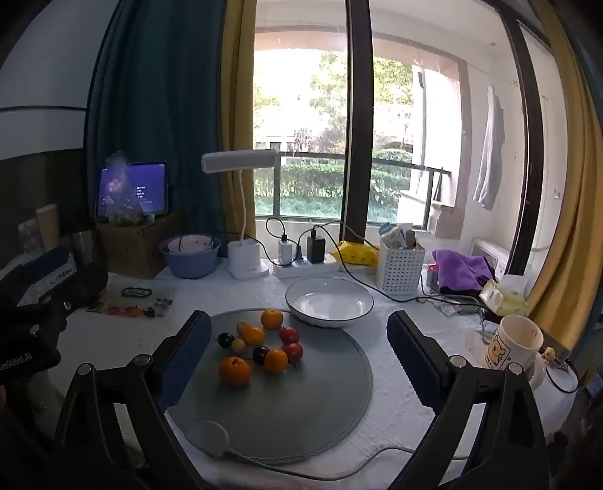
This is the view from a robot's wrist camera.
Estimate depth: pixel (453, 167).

176.1 cm

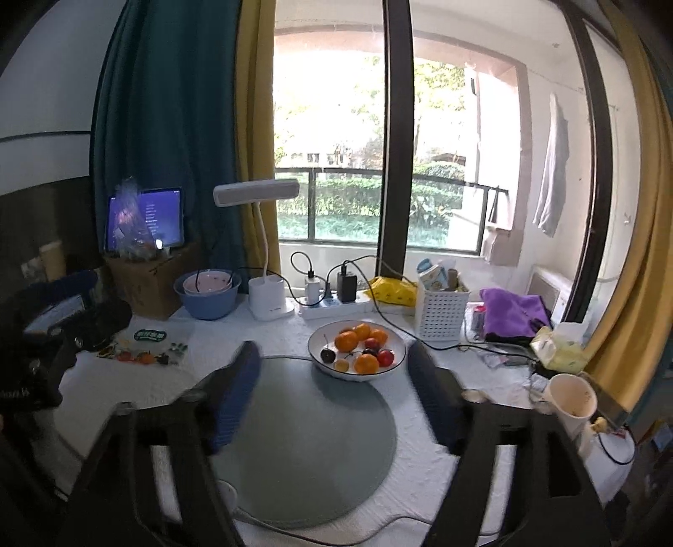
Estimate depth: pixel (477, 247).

207.1 cm

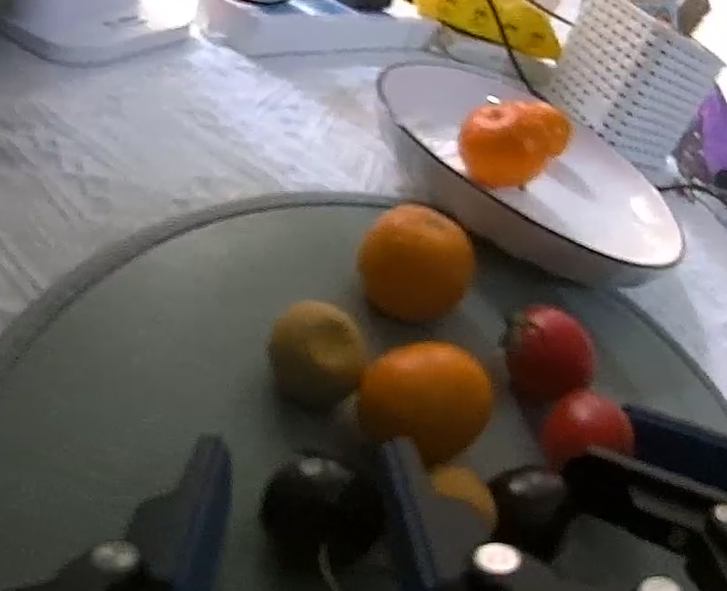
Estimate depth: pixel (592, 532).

15.0 cm

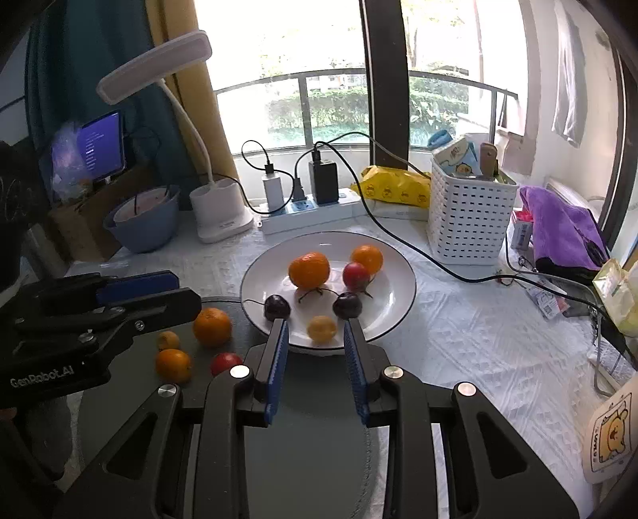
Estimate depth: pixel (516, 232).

26.6 cm

